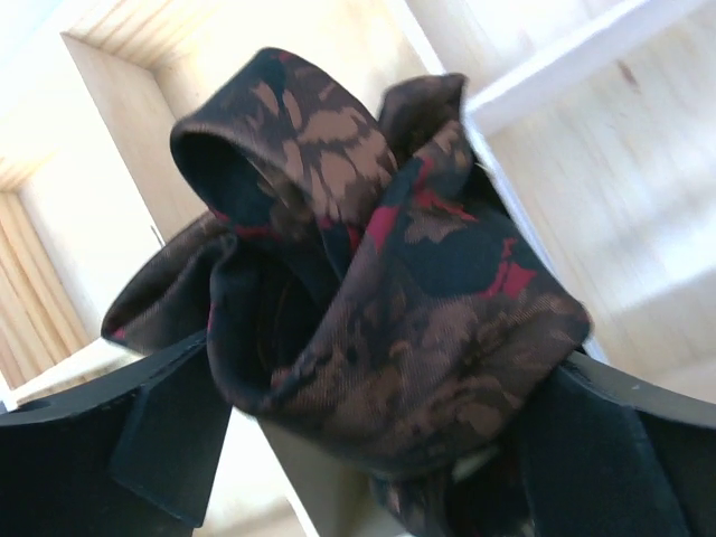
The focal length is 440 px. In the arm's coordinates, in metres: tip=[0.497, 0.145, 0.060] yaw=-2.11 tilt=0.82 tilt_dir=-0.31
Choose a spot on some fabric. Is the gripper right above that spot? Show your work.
Fabric: at (384, 319)
Where the gripper would land: (366, 325)
Offset right in the image ≈ 0.017 m
Offset up in the image ≈ 0.014 m
Image right, in the arm's axes = (cos(yaw), sin(yaw)) = (cos(-2.11), sin(-2.11)) = (-0.513, -0.858)
Image up, in the arm's axes = (-sin(yaw), cos(yaw)) = (0.858, -0.513)
Move = offset right * image right + offset up * image up = 0.017 * (-0.513, -0.858) + 0.014 * (0.858, -0.513) = (0.003, -0.022) m
Goal = tip + move = (0.497, 0.145) + (0.003, -0.022) = (0.500, 0.123) m
Distance to move = sqrt(0.003^2 + (-0.022)^2) = 0.022 m
Lined up (within 0.02 m)? 0.022 >= 0.02, so no
